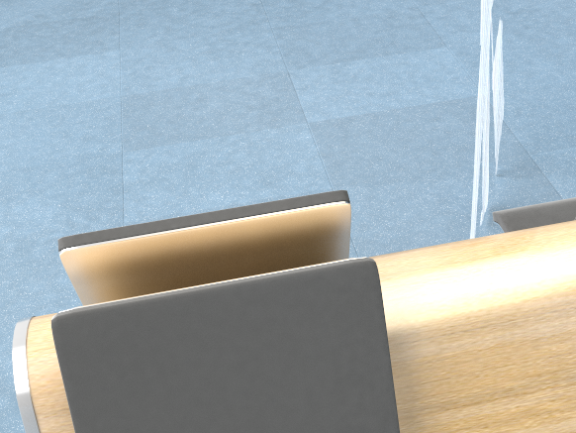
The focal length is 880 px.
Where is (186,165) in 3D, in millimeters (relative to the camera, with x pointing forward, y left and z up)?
(3344, 381, 190)

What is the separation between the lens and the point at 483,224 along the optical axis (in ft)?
9.40

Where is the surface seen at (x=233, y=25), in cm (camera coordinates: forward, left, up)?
(441, 27, 95)

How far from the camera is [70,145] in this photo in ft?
11.7

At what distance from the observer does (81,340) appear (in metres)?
1.30

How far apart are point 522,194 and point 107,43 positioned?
7.58 ft

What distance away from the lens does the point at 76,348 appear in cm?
130

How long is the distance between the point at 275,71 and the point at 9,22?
1.63m

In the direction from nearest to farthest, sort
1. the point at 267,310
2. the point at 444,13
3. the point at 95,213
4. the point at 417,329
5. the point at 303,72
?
the point at 267,310, the point at 417,329, the point at 95,213, the point at 303,72, the point at 444,13

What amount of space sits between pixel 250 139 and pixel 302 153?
0.24 meters

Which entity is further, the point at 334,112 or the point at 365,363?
the point at 334,112

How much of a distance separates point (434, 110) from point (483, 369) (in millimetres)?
2186

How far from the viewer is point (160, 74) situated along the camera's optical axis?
4015mm

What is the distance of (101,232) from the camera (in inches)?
57.3

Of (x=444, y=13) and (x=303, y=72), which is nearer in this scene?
(x=303, y=72)

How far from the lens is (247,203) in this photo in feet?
10.2

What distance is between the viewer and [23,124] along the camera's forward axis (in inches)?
147

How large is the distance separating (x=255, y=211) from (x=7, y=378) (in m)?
1.34

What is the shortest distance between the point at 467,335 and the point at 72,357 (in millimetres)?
629

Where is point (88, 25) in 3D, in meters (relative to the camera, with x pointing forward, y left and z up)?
(4.57, 1.01, 0.97)

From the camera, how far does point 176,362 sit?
1321 mm

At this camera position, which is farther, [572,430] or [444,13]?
[444,13]

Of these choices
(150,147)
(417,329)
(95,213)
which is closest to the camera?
(417,329)
